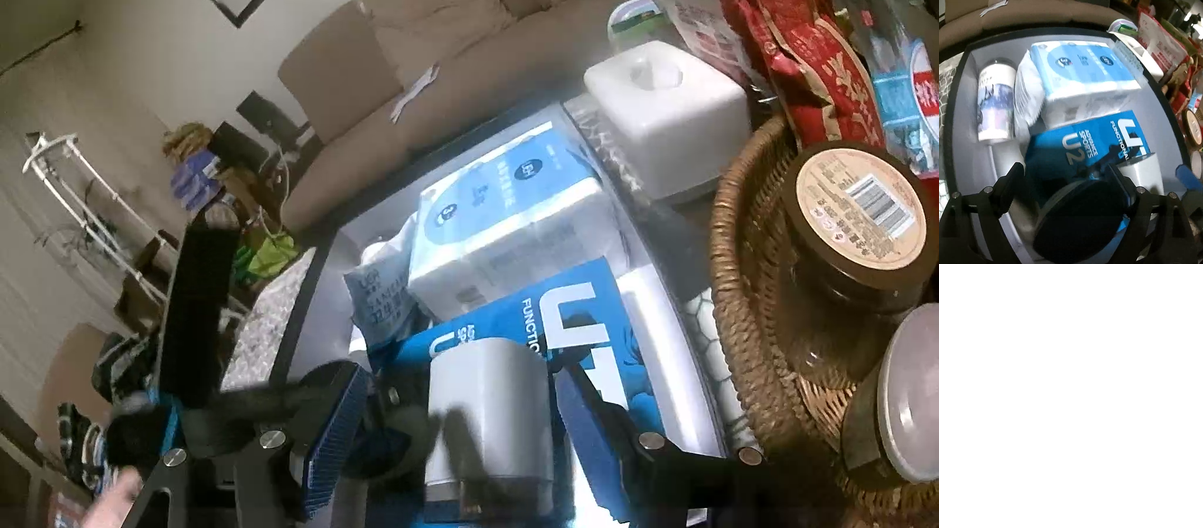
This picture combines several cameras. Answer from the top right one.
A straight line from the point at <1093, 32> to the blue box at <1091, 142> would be 207 millimeters long.
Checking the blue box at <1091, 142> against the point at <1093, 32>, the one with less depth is the blue box at <1091, 142>.
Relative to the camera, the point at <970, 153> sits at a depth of 112 millimeters.
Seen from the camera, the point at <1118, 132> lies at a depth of 169 millimeters.
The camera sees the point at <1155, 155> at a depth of 108 millimeters.
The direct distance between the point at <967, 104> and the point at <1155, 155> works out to 235 millimeters.
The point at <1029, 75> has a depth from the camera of 113 millimeters.
